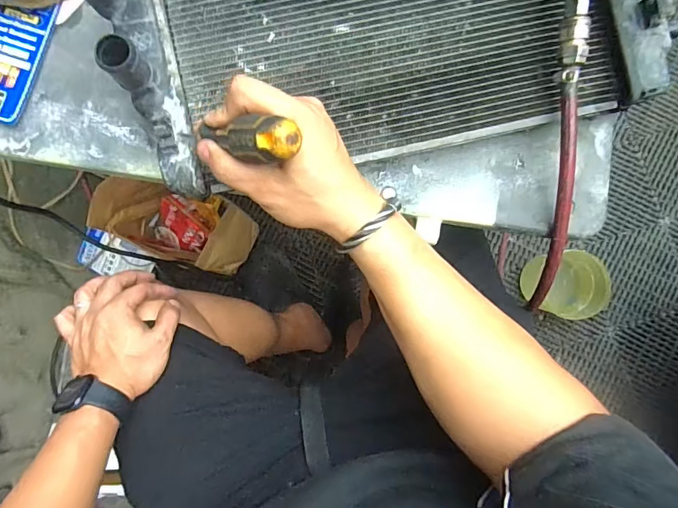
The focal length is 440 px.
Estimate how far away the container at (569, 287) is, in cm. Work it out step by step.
Edges: (518, 285), (611, 285)
True span ≈ 20.2 cm
Span in the image = 611 − 518 = 93 px
Distance from the camera = focal length × true span ÷ span in the image = 440 × 20.2 ÷ 93 = 95.6 cm
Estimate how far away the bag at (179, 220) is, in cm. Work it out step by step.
Edges: (86, 217), (253, 250)
True span ≈ 34.5 cm
Span in the image = √((253 − 86)² + (250 − 217)²) = 170 px
Distance from the camera = focal length × true span ÷ span in the image = 440 × 34.5 ÷ 170 = 89.3 cm
